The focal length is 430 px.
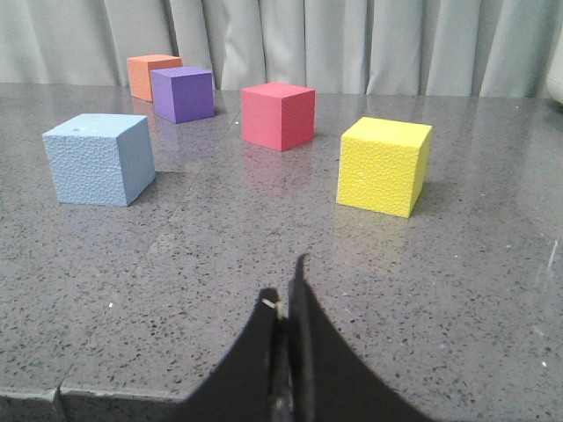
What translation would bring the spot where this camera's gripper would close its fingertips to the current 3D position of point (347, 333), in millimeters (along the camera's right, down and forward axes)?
(33, 38, 112)

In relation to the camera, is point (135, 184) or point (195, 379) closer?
point (195, 379)

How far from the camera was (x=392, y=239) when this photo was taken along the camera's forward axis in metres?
0.313

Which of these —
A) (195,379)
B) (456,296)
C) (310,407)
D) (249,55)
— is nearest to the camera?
(310,407)

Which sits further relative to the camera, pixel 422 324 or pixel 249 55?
pixel 249 55

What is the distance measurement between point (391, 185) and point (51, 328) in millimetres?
247

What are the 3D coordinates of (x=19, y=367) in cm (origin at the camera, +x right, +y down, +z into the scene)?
(-12.3, 7.9, 20.7)

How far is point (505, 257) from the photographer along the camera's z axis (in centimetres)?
29.5

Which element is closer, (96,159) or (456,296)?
(456,296)

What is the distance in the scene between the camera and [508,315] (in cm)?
24.3

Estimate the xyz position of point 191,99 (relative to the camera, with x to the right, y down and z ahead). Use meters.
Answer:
(-0.115, -0.133, 0.571)

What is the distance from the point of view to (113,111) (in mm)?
623

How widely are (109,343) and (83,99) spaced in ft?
1.829

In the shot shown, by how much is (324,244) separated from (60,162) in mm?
218

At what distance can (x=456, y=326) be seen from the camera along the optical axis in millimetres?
234

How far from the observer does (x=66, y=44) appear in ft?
2.480

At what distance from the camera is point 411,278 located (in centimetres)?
27.2

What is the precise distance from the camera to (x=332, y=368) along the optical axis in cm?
7.5

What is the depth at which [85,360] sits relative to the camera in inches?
8.30

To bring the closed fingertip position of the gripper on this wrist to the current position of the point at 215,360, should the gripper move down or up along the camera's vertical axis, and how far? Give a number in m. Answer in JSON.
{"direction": "down", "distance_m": 0.045}

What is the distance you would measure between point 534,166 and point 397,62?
335 mm

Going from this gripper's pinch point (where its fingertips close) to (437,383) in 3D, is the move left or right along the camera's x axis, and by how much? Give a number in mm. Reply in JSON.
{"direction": "right", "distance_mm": 70}

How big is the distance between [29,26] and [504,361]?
85.3 cm

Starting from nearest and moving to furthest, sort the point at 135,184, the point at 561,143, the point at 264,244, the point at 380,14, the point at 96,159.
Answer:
the point at 264,244
the point at 96,159
the point at 135,184
the point at 561,143
the point at 380,14

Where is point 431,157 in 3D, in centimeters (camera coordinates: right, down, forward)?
(16.3, -4.6, 46.6)

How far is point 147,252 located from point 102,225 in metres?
0.058

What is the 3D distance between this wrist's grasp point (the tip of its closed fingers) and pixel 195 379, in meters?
0.107
